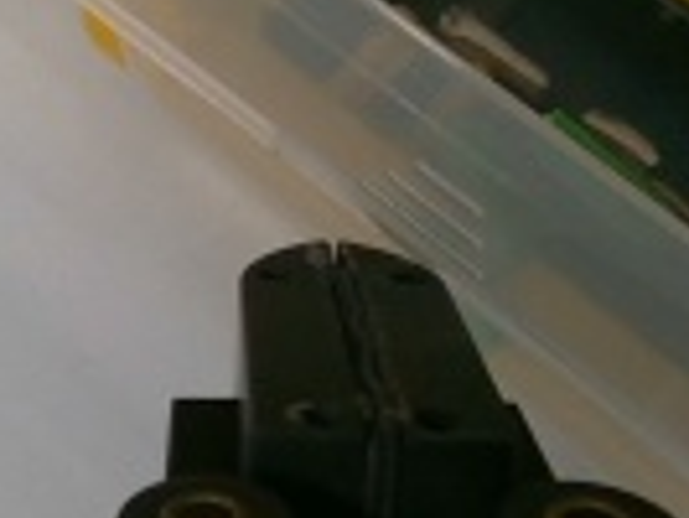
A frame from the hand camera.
<question>Tell me the distance between the camera and the spot at pixel 28,101. (Unit: millimeters)</question>
<answer>around 201 mm</answer>
<question>How far does the spot at pixel 391,2 lie from the point of view of this shot in millimeters?</question>
<answer>around 191 mm</answer>
<question>If I'm looking through this camera, how far away is the spot at pixel 665,126 in millimeters?</question>
<answer>around 186 mm</answer>
<question>depth from camera for the spot at pixel 12,111
(Unit: millimeters)</question>
<answer>around 200 mm</answer>
<question>From this vantage point, how far off is the spot at pixel 38,303 in millimeters?</question>
<answer>around 191 mm</answer>
<question>The spot at pixel 12,111 to the spot at pixel 28,101, how far in millimeters?</question>
<answer>around 3 mm</answer>
